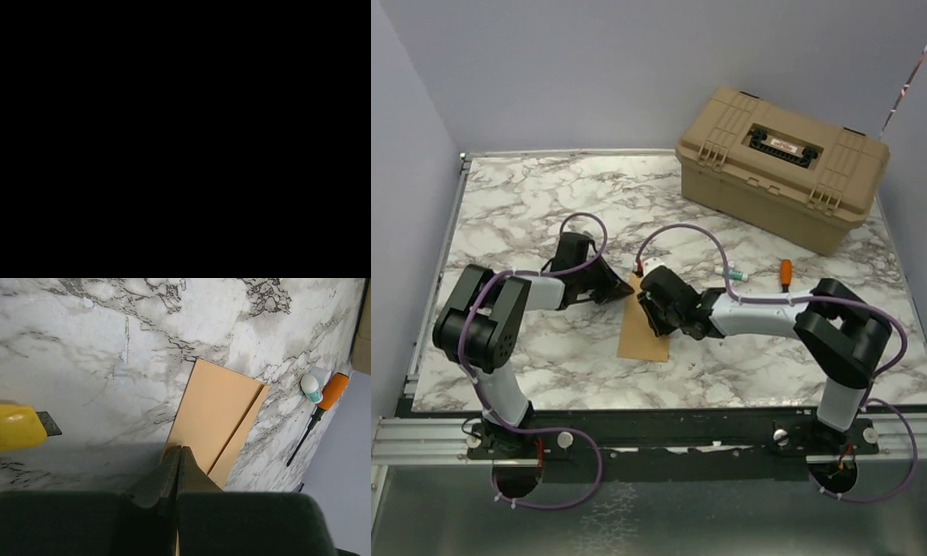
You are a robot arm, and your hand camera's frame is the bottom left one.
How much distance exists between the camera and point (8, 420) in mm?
69

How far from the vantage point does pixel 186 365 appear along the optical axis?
12.6cm

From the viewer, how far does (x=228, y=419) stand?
0.186 meters

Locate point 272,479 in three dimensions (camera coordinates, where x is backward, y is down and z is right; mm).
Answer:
(-408, 107, 151)

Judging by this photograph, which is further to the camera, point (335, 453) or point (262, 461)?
point (335, 453)

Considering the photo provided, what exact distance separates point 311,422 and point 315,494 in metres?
0.436

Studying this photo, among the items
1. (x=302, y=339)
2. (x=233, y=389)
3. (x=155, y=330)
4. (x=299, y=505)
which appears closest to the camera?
(x=299, y=505)

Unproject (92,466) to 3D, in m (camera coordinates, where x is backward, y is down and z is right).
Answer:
(-0.109, 0.022, -0.042)

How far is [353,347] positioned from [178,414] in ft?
1.459

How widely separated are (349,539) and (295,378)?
0.689 meters

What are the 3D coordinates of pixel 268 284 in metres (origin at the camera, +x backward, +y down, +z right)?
(-0.151, -0.084, 0.053)

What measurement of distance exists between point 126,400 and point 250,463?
20.6 centimetres

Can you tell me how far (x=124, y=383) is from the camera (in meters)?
0.103

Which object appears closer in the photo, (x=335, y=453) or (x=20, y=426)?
(x=20, y=426)

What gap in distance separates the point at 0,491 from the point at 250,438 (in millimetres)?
207

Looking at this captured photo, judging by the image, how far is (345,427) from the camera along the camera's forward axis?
66.4 cm

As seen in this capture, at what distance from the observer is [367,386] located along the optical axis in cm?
62.0

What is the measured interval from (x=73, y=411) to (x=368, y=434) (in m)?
0.765

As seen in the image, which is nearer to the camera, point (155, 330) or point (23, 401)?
point (23, 401)

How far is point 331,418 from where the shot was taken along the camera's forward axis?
2.126ft

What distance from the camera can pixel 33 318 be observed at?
0.070 meters

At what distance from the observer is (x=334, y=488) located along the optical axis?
701mm

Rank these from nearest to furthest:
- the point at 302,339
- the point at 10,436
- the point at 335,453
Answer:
the point at 10,436 < the point at 302,339 < the point at 335,453
